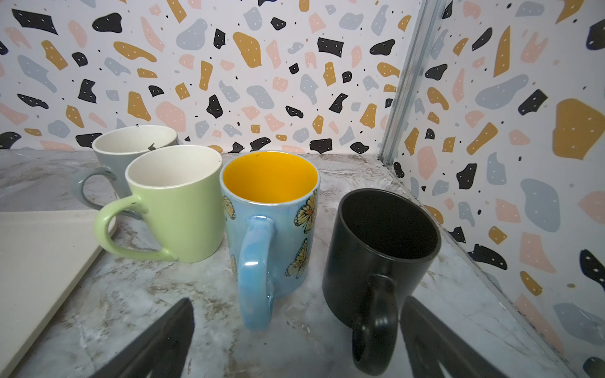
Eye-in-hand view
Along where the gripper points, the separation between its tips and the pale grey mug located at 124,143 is 19.4 centimeters.
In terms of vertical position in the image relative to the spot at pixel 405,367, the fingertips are further up.
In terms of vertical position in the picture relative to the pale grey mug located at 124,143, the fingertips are further down.
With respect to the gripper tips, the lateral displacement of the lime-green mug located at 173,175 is 13.4 centimeters to the left.
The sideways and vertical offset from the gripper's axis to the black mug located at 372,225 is 7.7 centimeters to the right and 4.4 centimeters down.
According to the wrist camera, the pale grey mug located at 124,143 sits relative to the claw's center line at 1.6 centimeters up.
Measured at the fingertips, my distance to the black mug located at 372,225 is 14.9 centimeters.
